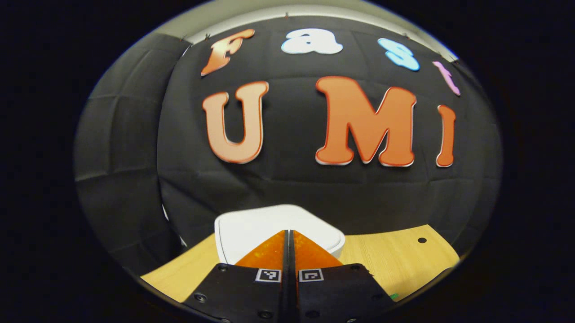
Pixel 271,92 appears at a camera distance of 17.5 in.
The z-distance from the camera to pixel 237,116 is 19.2 in.
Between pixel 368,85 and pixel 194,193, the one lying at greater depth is pixel 194,193.
